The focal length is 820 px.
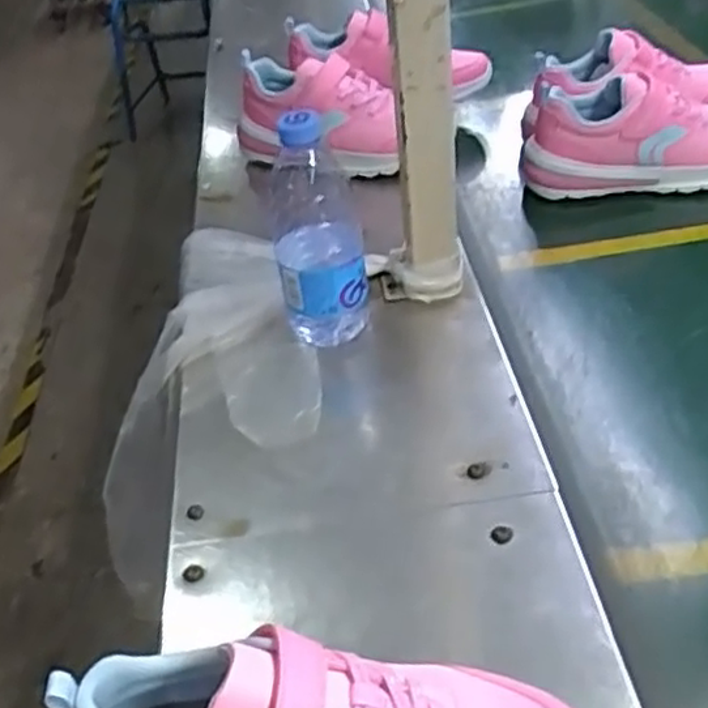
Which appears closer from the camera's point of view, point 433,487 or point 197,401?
point 433,487

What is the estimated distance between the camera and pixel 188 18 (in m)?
2.37

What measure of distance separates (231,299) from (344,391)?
13.8 cm

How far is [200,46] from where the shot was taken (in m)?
2.46

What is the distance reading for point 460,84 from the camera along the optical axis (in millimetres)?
1043

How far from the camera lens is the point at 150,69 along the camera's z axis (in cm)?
262.0

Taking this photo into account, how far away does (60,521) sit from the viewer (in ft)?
4.99

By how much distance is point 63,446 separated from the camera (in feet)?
5.43

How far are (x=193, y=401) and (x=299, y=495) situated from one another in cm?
14.3

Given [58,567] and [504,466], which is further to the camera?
[58,567]

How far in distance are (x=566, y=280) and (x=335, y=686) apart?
528 millimetres

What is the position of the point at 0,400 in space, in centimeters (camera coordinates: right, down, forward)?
(-81.2, 10.7, 184.9)

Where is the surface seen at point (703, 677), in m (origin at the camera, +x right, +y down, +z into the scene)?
(0.200, 0.186, 0.496)

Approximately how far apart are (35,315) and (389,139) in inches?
57.53

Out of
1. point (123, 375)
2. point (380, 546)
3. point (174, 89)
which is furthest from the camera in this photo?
point (174, 89)

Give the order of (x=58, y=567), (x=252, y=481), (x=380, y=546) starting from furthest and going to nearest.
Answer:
1. (x=58, y=567)
2. (x=252, y=481)
3. (x=380, y=546)

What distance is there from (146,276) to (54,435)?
558mm

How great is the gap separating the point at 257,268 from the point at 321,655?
1.519 ft

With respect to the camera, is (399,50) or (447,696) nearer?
(447,696)

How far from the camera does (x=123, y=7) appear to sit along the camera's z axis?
2329mm

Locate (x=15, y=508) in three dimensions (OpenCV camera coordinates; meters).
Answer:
(-0.655, 0.299, 1.562)

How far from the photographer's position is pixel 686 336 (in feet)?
2.43

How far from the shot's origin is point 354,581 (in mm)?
555
